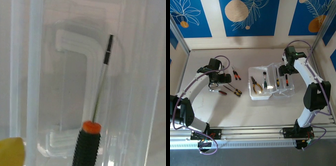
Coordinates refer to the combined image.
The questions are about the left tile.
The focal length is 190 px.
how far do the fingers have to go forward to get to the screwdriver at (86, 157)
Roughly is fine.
1 centimetre
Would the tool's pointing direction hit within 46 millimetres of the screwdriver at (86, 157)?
yes
